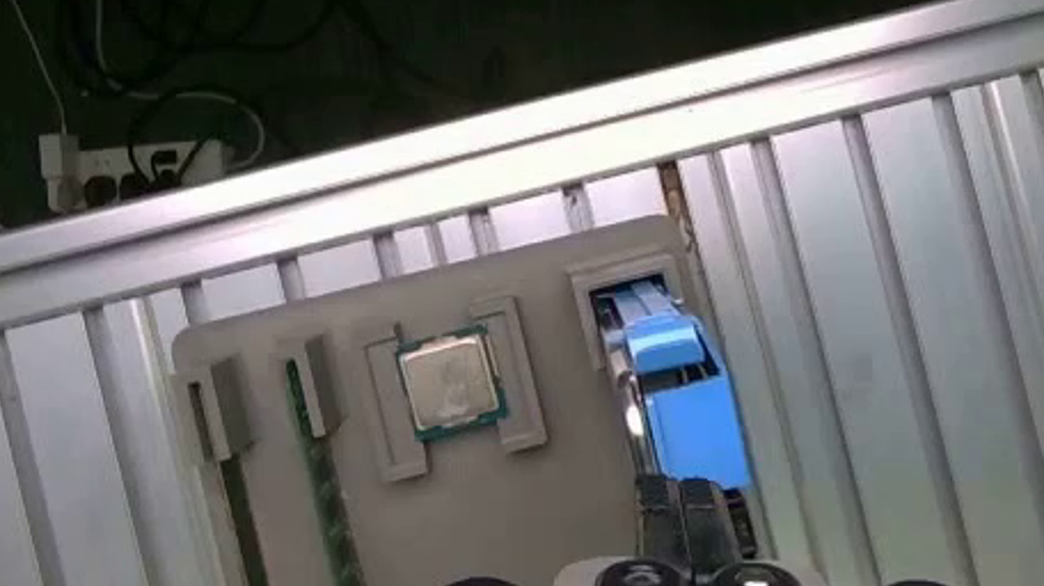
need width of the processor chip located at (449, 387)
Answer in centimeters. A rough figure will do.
Close to 3cm.
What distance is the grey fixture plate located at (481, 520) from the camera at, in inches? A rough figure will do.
Looks like 14in.
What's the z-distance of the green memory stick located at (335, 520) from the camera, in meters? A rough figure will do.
0.34m.
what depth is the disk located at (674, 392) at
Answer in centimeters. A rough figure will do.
About 21cm.
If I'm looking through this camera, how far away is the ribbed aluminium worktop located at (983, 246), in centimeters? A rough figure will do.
The camera is 38cm from the ribbed aluminium worktop located at (983, 246).
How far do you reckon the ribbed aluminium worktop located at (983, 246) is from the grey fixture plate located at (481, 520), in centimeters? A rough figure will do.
My estimate is 24cm.
